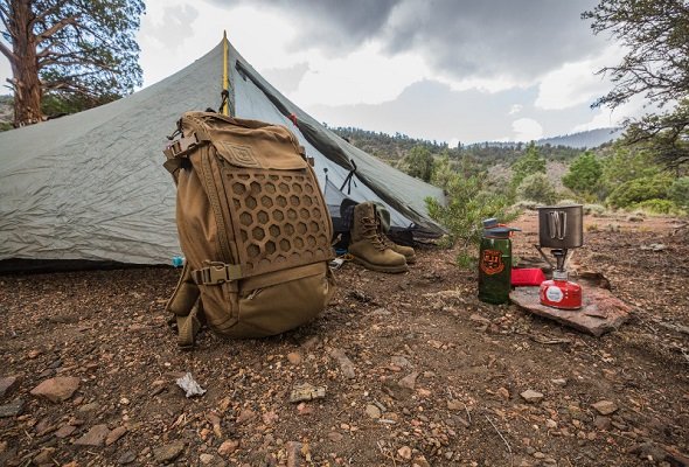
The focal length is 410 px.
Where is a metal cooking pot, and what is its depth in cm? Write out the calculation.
Location: (561, 227)
Edges: (538, 231), (583, 221)
Apparent span = sqrt((583 - 538)^2 + (231 - 221)^2) = 46 px
Physical span: about 11.2 cm
Distance from the camera = focal length * physical span / apparent span = 410 * 11.2 / 46 = 99.8 cm
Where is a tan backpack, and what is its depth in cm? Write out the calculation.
Location: (246, 229)
Edges: (228, 117), (261, 336)
Apparent span = sqrt((261 - 228)^2 + (336 - 117)^2) = 221 px
Physical span: about 46.5 cm
Distance from the camera = focal length * physical span / apparent span = 410 * 46.5 / 221 = 86.3 cm
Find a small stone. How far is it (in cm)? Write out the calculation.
Location: (57, 389)
Edges: (32, 394), (79, 383)
Apparent span = sqrt((79 - 32)^2 + (394 - 383)^2) = 48 px
Physical span: about 9.1 cm
Distance from the camera = focal length * physical span / apparent span = 410 * 9.1 / 48 = 77.7 cm
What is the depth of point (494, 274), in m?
1.13
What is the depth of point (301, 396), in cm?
73.6
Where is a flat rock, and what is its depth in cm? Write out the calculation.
Location: (583, 318)
Edges: (510, 299), (628, 316)
Apparent span = sqrt((628 - 510)^2 + (316 - 299)^2) = 119 px
Physical span: about 30.2 cm
Distance from the camera = focal length * physical span / apparent span = 410 * 30.2 / 119 = 104.1 cm
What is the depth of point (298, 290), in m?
0.86
